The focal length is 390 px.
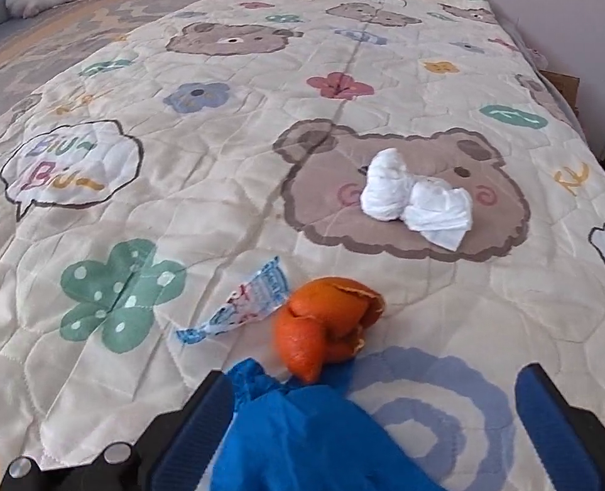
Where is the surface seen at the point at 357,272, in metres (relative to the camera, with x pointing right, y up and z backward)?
(0.035, -0.017, -0.246)

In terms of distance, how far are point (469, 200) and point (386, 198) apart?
6.2cm

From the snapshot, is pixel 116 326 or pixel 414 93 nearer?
pixel 116 326

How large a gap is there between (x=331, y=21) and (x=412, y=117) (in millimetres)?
469

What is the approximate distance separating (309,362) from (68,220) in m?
0.230

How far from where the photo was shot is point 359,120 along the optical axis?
1.278 feet

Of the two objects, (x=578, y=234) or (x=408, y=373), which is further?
(x=578, y=234)

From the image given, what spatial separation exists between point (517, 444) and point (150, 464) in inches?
6.97

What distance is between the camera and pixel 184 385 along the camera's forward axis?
0.189 metres

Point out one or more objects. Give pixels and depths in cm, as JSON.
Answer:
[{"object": "cream quilted bear-print bed cover", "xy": [223, 144], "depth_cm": 34.7}, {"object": "orange citrus peel", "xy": [327, 326], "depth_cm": 18.8}, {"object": "white crumpled tissue", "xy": [414, 203], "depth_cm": 26.0}, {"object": "twisted blue-and-white plastic wrapper", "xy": [242, 307], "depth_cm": 21.5}]

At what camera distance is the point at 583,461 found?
0.054 m

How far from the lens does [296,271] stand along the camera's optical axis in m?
0.246

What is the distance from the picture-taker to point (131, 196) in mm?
296

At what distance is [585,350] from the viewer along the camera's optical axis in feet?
0.656

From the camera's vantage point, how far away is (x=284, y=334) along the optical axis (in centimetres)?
18.9

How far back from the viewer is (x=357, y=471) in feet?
0.449

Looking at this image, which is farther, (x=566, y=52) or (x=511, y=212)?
(x=566, y=52)

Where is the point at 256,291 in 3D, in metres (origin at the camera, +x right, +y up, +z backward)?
(-0.027, -0.026, -0.222)
